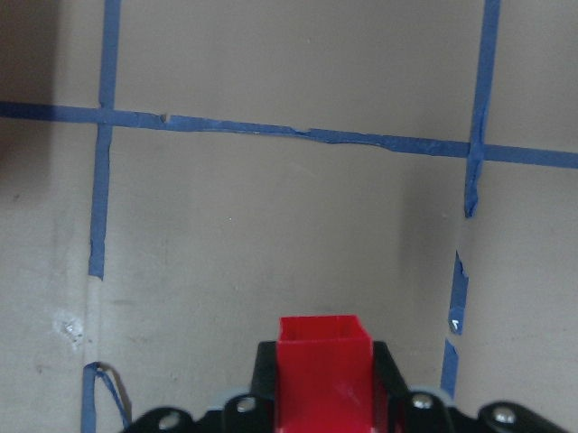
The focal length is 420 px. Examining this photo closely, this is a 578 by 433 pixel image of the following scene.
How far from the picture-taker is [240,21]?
26.2 cm

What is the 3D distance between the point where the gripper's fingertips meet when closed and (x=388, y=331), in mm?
129

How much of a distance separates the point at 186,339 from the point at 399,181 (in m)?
0.17

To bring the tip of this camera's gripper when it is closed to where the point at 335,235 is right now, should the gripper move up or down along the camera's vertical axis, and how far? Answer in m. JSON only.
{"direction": "up", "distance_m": 0.045}

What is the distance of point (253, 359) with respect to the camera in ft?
0.92

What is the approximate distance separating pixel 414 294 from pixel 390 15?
0.18 m

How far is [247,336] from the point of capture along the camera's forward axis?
0.28 metres

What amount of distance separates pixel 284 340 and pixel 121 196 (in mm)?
176

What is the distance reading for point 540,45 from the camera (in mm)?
261

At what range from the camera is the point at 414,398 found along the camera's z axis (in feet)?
0.38

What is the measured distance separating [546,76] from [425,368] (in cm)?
20.3

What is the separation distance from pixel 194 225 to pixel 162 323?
0.228 feet

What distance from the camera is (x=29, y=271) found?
0.28 metres

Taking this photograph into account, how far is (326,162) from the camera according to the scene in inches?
10.58

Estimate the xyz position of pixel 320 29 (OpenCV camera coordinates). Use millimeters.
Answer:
(18, -117, 262)

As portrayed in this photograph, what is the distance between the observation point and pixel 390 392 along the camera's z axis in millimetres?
121

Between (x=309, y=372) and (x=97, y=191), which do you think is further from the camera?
(x=97, y=191)

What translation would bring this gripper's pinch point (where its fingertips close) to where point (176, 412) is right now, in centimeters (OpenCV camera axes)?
(-4.1, -0.7, -5.2)

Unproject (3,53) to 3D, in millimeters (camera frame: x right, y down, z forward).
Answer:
(-184, -104, 266)

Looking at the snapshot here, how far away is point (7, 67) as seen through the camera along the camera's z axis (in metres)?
0.27

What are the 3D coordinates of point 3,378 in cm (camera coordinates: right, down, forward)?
(-19.6, 11.0, 28.3)

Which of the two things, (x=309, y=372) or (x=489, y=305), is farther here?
(x=489, y=305)

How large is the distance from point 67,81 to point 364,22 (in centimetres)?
19.1

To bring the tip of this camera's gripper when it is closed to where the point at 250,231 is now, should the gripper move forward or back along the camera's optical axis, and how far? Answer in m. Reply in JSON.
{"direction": "forward", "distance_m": 0.113}
